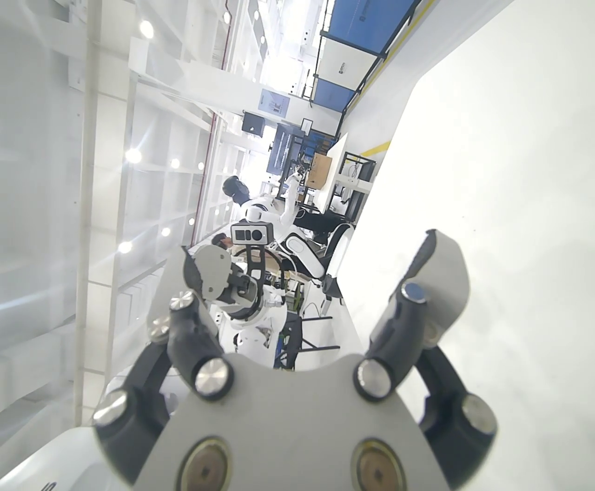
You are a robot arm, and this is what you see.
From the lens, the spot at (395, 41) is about 284.3 cm away.
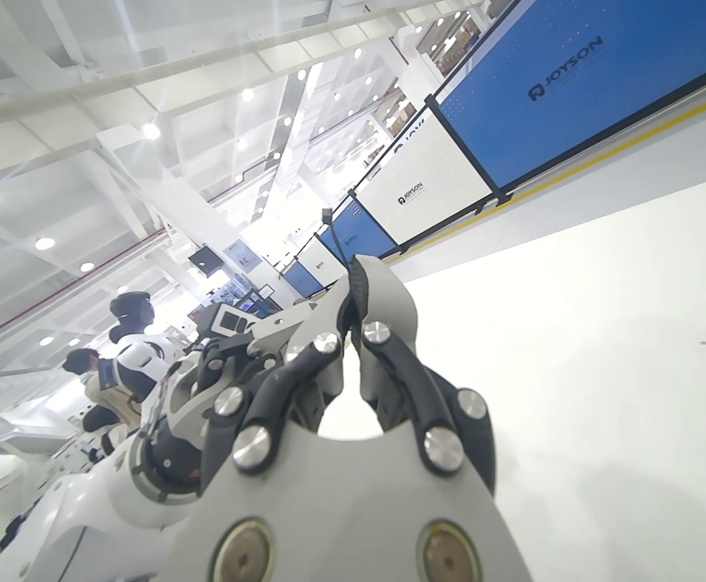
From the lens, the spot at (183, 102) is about 452.3 cm away.
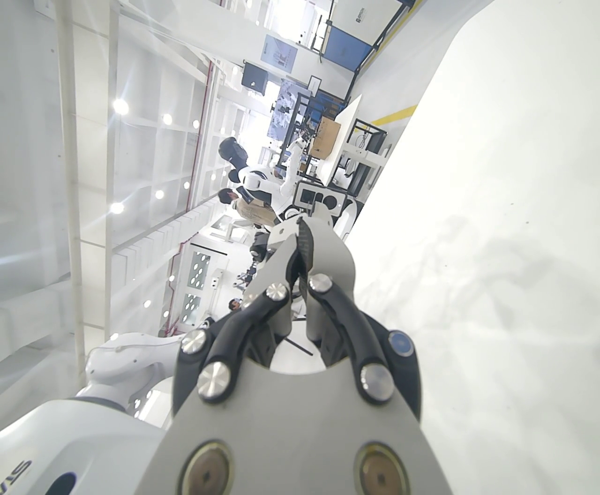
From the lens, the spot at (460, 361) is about 21.9 cm away.
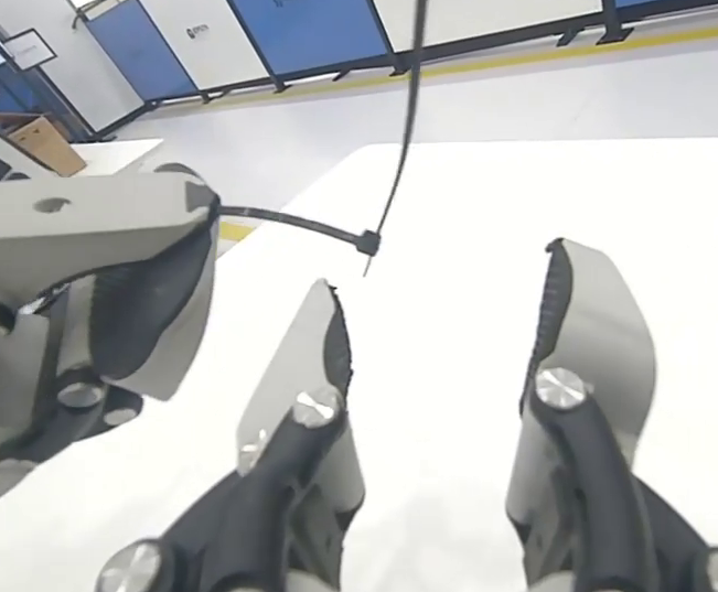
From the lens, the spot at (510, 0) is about 234.1 cm away.
